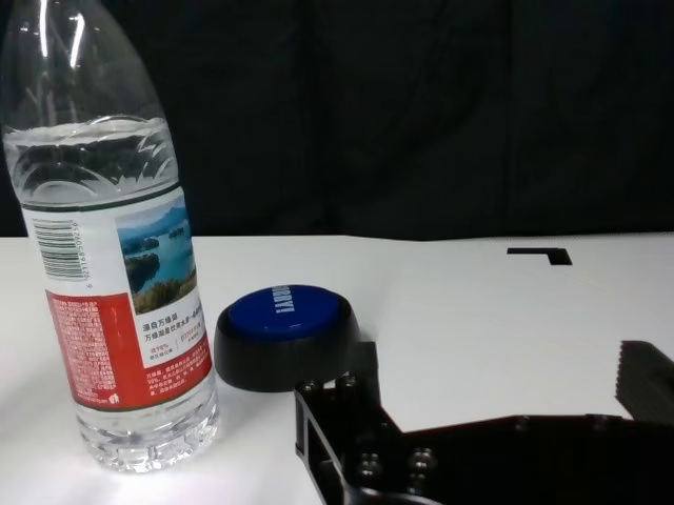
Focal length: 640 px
The camera's distance to the spot at 556,383 comes out to 33.2 cm.
Taking the spot at 495,359 as the reference, the spot at 381,268 is farther away by 15.9 cm.
From the viewpoint of this photo, the spot at 114,245 is 24.8 cm away.
The distance from the camera to the spot at 116,95 is 24.1 cm.
The spot at 27,339 lies at roughly 43.9 cm from the camera.
